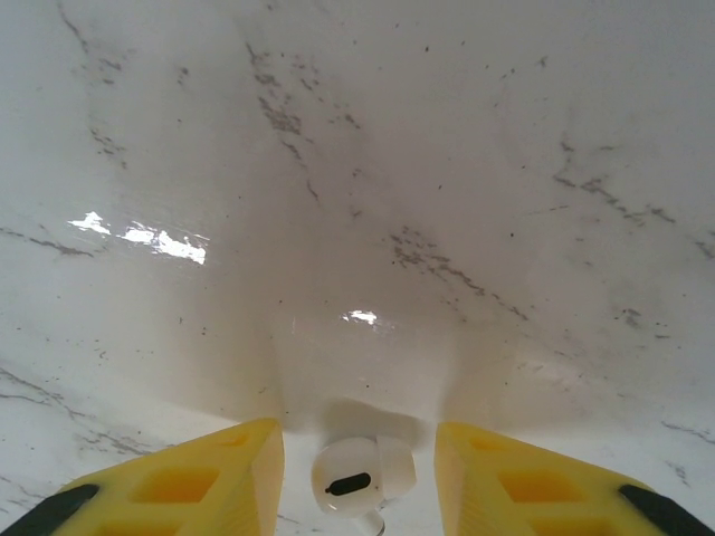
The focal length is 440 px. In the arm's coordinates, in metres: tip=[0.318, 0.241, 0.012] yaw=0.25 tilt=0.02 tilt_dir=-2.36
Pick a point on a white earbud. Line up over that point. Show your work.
White earbud: at (360, 479)
Where the gripper would land: (359, 438)
Error right in the picture ≈ 0.000 m
Error up in the picture ≈ -0.002 m
Picture right, in the arm's axes = (cos(yaw), sin(yaw)) = (cos(0.25), sin(0.25)) = (0.969, 0.247)
Picture up, in the arm's axes = (-sin(yaw), cos(yaw)) = (-0.247, 0.969)
Move = error right × picture right + error up × picture up = 0.000 × (0.969, 0.247) + (-0.002) × (-0.247, 0.969) = (0.000, -0.002) m
New position = tip + move = (0.318, 0.241) + (0.000, -0.002) = (0.318, 0.239) m
Distance to move = √(0.000² + (-0.002)²) = 0.002 m
Already lined up (within 0.02 m)? 0.002 < 0.02, so yes
